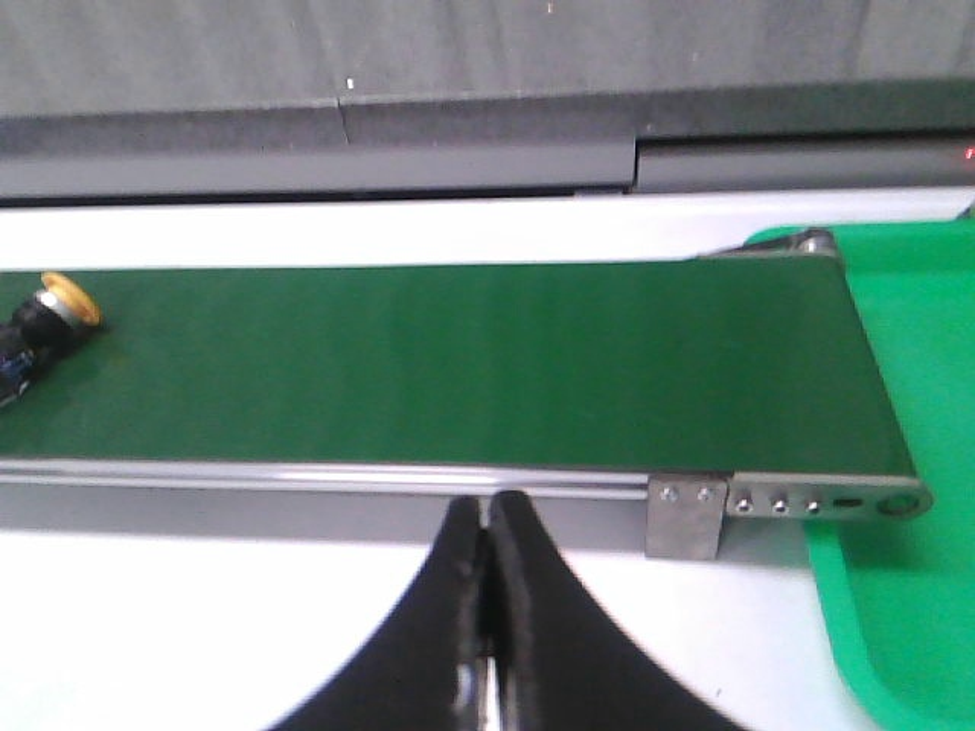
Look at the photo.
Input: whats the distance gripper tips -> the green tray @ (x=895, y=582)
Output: 31.4 cm
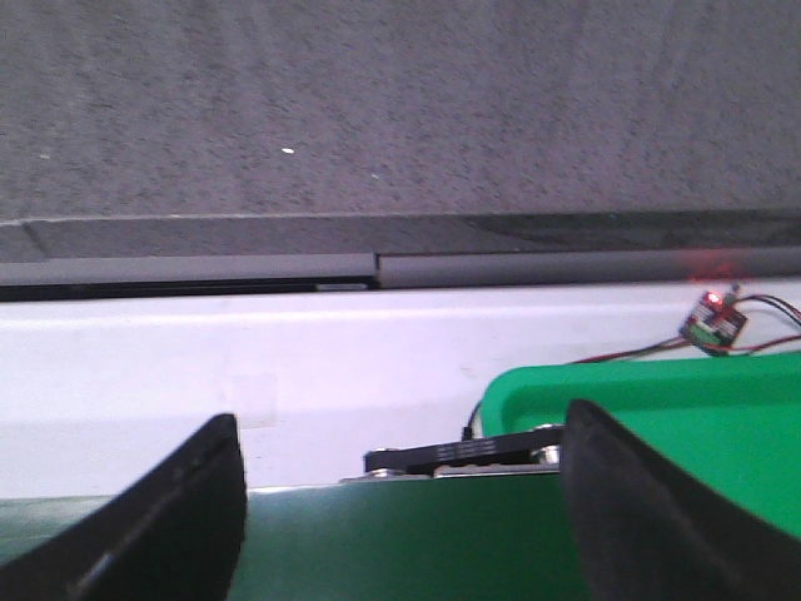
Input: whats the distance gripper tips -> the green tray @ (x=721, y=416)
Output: 37.2 cm
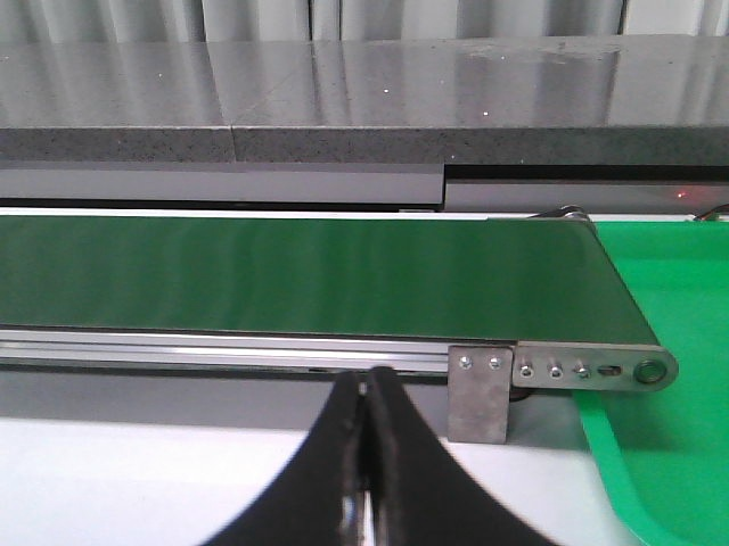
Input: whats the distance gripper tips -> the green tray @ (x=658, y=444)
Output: 27.5 cm
